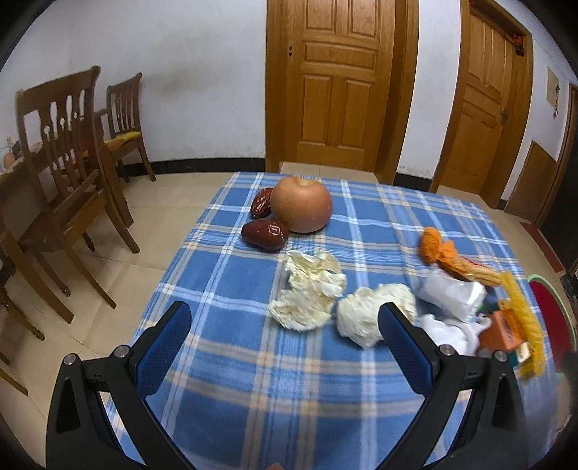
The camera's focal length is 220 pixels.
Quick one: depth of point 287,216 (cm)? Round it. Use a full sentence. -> From the lens, point 287,216 is about 25 cm away.
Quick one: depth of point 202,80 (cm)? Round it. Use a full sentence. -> From the lens, point 202,80 is about 112 cm away.
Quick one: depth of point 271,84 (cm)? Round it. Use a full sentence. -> From the lens, point 271,84 is about 118 cm away.
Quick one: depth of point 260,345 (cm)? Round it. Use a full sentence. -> From the lens, point 260,345 is about 17 cm away.
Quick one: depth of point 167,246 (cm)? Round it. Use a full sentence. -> From the lens, point 167,246 is about 103 cm away.
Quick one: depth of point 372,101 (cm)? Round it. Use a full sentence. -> From the lens, point 372,101 is about 132 cm away.
